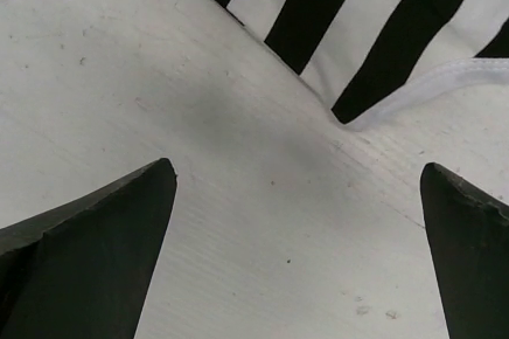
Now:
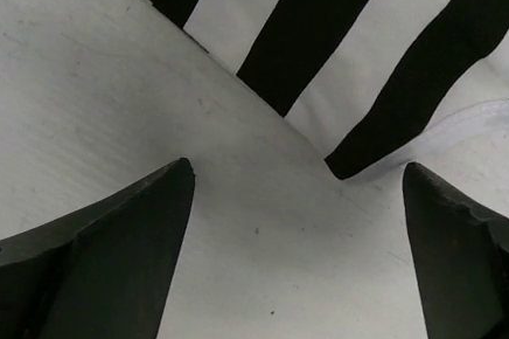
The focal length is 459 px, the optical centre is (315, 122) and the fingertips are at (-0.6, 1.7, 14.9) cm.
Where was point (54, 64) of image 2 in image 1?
[123, 48]
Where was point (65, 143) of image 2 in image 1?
[128, 110]
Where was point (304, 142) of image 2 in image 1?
[314, 96]
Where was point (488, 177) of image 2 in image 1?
[456, 130]
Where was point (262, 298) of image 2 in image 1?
[279, 247]
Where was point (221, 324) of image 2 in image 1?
[245, 273]
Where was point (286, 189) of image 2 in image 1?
[299, 140]
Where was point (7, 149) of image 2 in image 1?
[86, 116]
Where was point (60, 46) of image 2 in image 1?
[128, 33]
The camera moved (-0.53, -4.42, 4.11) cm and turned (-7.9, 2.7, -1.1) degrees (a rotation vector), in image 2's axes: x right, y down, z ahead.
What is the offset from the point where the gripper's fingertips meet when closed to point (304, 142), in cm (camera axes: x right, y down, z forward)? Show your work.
Same point in image 1: (314, 96)
Lens distortion: small
With the camera's turn undone = (314, 96) rotated by (7.9, -2.7, 1.1) degrees = (293, 31)
Parallax in y = 31 - 142 = -111 px
Pixels from centre = 31 - 122 = -91 px
Depth = (focal length · move down - pixels from centre · move ahead) / parallax = (459 · (-4.42) - (-91) · 4.11) / (-111) = (-2028.78 - (-374.01)) / (-111) = -1654.77 / (-111) = 14.9 cm
Right of the camera = (x - centre x) · depth / focal length = (304 - 315) · 14.9 / 459 = -0.4 cm
Down from the camera = (y - centre y) · depth / focal length = (142 - 122) · 14.9 / 459 = 0.6 cm
From the fingertips = (right, down, depth) - fingertips = (-0.4, 0.6, 14.9) - (-0.6, 1.7, 14.9) = (0.2, -1.1, 0.0) cm
Between the fingers? maybe
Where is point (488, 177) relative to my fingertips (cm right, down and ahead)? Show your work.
Same point in image 1: (456, 130)
Lens distortion: small
With the camera's turn undone = (456, 130) rotated by (7.9, -2.7, 1.1) degrees = (434, 69)
Parallax in y = 69 - 177 = -108 px
Pixels from centre = 69 - 122 = -53 px
Depth = (focal length · move down - pixels from centre · move ahead) / parallax = (459 · (-4.42) - (-53) · 4.11) / (-108) = (-2028.78 - (-217.83)) / (-108) = -1810.95 / (-108) = 16.8 cm
Right of the camera = (x - centre x) · depth / focal length = (488 - 315) · 16.8 / 459 = 6.3 cm
Down from the camera = (y - centre y) · depth / focal length = (177 - 122) · 16.8 / 459 = 2.0 cm
From the fingertips = (right, down, depth) - fingertips = (6.3, 2.0, 16.8) - (-0.6, 1.7, 14.9) = (6.9, 0.3, 1.9) cm
Between the fingers? no
